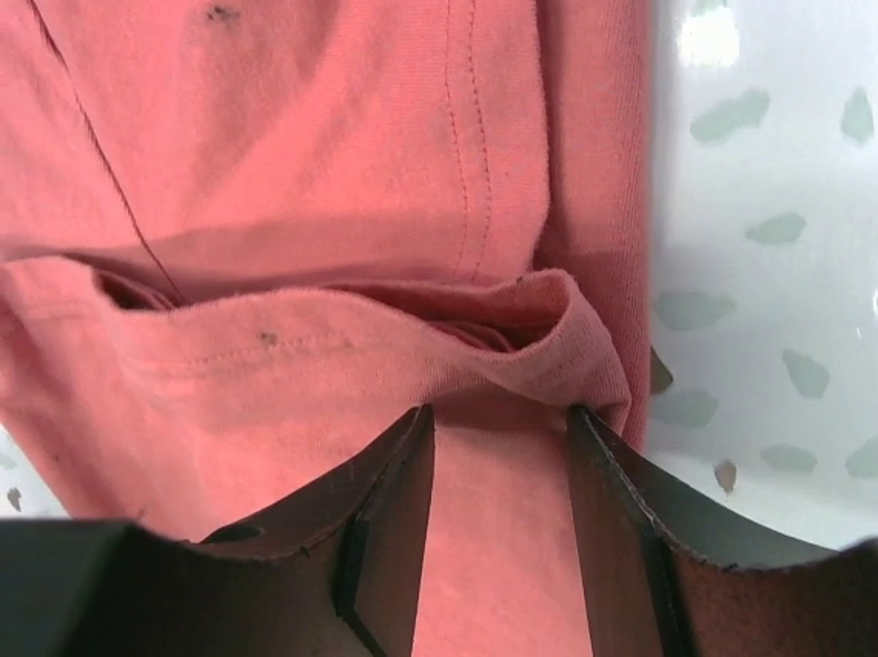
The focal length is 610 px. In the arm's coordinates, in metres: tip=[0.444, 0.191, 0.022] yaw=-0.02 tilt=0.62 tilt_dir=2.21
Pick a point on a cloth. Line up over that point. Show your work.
Cloth: pixel (313, 202)
Going straight down, the gripper lands at: (504, 416)
Error right in the image ~ -0.052 m
Error up in the image ~ 0.050 m
Image right, in the arm's axes = (cos(yaw), sin(yaw)) = (cos(-0.02), sin(-0.02)) = (1.000, -0.020)
Image up, in the arm's axes = (-sin(yaw), cos(yaw)) = (0.020, 1.000)
Move = error right * image right + error up * image up = -0.052 * (1.000, -0.020) + 0.050 * (0.020, 1.000) = (-0.051, 0.051) m
Target = tip + move = (0.444, 0.191) + (-0.051, 0.051) = (0.393, 0.242) m
Length of the move = sqrt((-0.051)**2 + 0.051**2) = 0.072 m
Lined up to begin with (within 0.02 m)? 0.072 >= 0.02, so no
